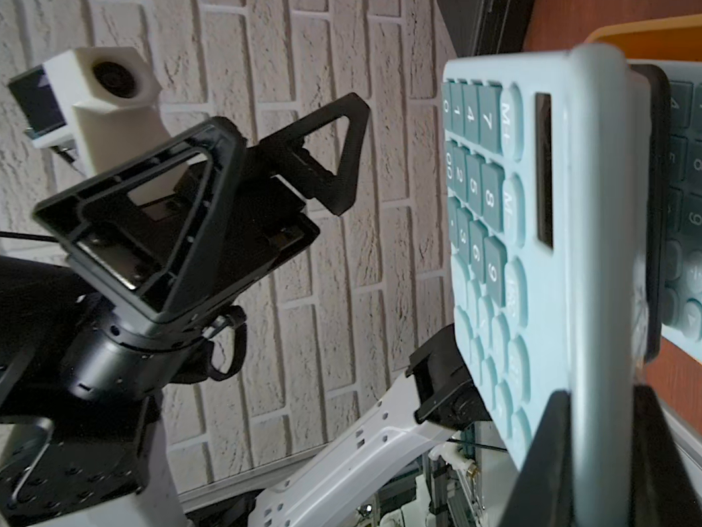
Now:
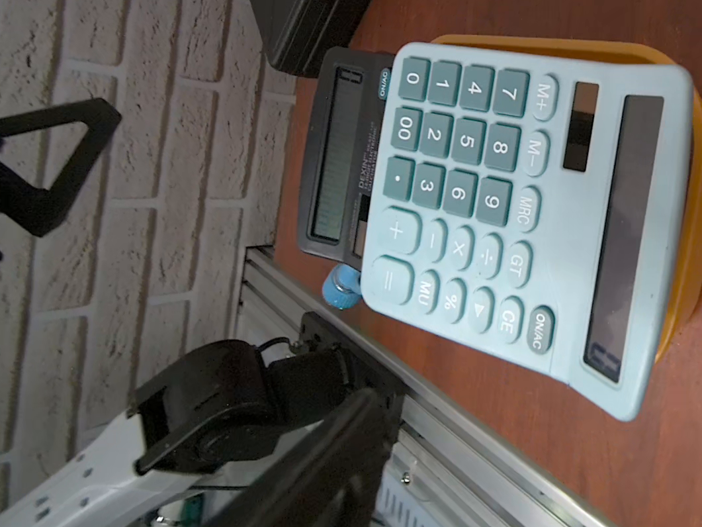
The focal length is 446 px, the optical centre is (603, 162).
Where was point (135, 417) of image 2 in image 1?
[411, 377]
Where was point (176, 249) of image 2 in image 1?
[428, 238]
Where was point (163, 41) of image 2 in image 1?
[394, 72]
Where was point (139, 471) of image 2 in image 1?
[418, 420]
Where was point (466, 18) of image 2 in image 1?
out of view
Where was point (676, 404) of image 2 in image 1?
out of view
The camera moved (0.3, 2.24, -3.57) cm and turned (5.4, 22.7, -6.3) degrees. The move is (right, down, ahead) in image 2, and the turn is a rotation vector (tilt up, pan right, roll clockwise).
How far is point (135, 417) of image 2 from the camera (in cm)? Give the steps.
Match in image 1: (411, 377)
Lens distortion: small, but non-square pixels can throw off triangulation
Estimated depth ≈ 36.1 cm
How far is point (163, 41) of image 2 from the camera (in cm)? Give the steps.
Match in image 1: (394, 72)
Lens distortion: small, but non-square pixels can throw off triangulation
Estimated depth ≈ 54.2 cm
